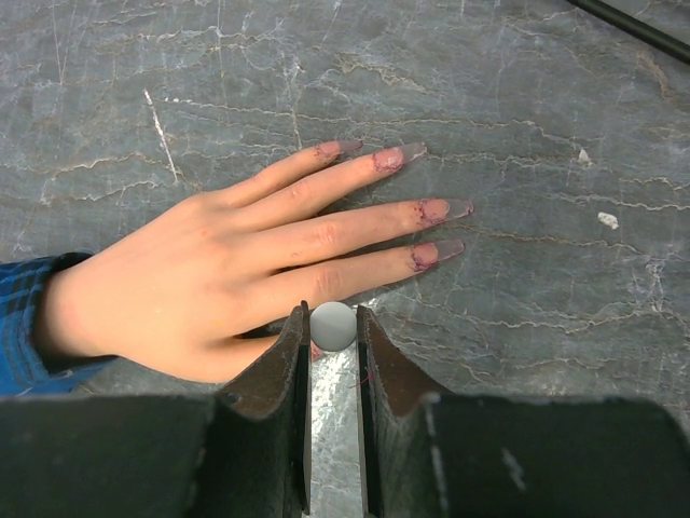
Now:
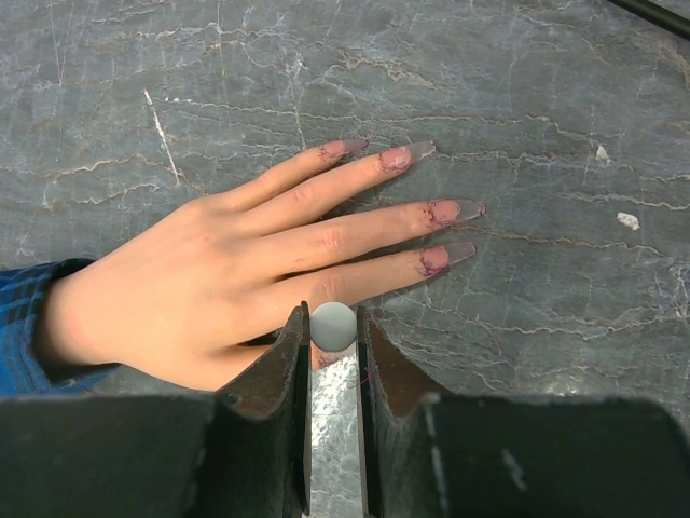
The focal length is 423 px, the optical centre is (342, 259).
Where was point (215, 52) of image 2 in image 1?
[214, 54]
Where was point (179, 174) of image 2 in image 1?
[177, 172]
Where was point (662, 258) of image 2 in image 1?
[639, 256]
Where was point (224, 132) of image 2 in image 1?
[223, 132]
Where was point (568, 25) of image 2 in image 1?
[553, 35]
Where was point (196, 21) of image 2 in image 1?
[197, 24]
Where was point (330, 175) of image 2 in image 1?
[325, 173]
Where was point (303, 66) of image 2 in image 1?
[300, 69]
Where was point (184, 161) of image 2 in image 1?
[183, 159]
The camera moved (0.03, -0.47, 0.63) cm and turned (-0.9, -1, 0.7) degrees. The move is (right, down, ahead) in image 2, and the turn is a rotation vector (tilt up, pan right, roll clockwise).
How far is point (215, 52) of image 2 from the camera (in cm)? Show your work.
Same point in image 1: (214, 54)
Lens distortion: small
With the camera's turn undone = (214, 54) rotated by (0.9, 1, -0.7) degrees = (219, 48)
Parallax in x = 219 − 215 = 4 px, too small to triangulate
Depth ≈ 23.1 cm
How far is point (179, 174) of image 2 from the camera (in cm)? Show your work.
Same point in image 1: (177, 172)
Lens distortion: small
With the camera's turn undone = (177, 172) rotated by (0.9, 1, -0.7) degrees = (184, 168)
Parallax in y = 168 − 174 = -6 px, too small to triangulate
Depth ≈ 23.2 cm
